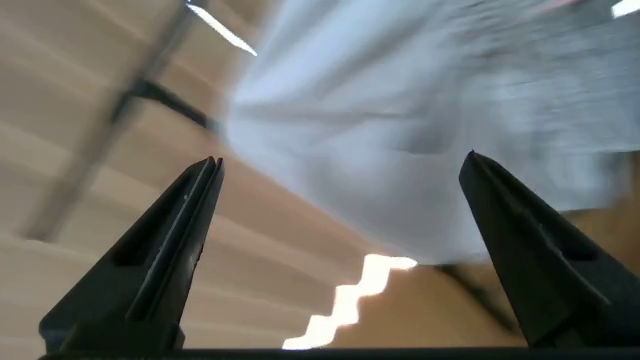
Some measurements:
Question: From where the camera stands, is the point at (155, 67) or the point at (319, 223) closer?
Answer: The point at (155, 67)

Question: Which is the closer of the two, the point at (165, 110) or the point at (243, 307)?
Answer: The point at (165, 110)

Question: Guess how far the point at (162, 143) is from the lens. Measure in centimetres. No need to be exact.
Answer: 69 cm

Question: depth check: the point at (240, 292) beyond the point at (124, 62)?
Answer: Yes

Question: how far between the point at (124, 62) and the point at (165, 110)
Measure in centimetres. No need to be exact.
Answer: 11 cm

